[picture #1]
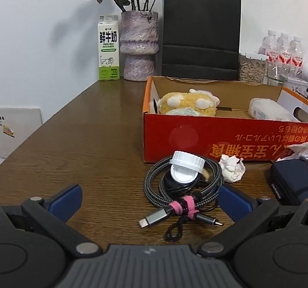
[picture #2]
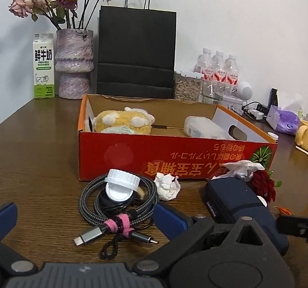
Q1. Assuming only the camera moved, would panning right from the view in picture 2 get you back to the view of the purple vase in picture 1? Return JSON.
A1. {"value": "no"}

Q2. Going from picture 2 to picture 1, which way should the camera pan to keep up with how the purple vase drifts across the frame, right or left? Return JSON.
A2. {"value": "right"}

